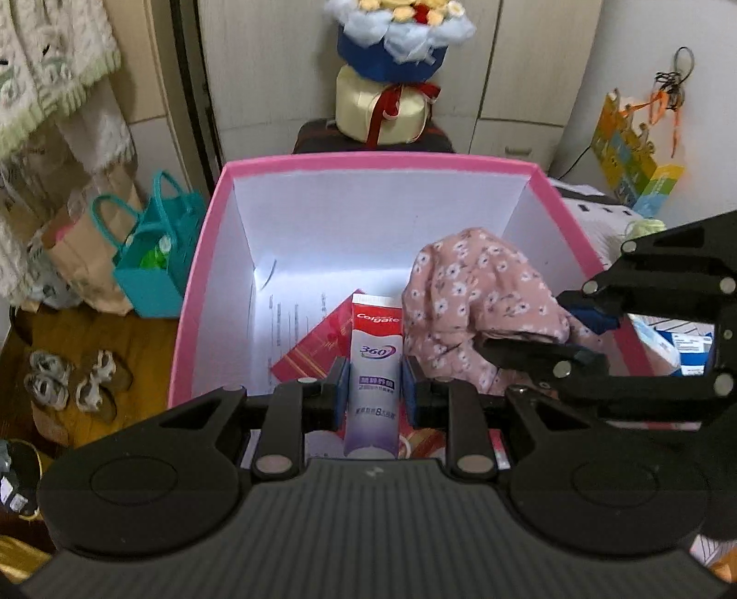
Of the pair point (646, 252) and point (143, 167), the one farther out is point (143, 167).
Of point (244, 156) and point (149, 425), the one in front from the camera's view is point (149, 425).
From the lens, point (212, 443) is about six centimetres away.
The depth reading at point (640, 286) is ten centimetres.
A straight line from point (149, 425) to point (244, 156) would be ninety-one centimetres long.
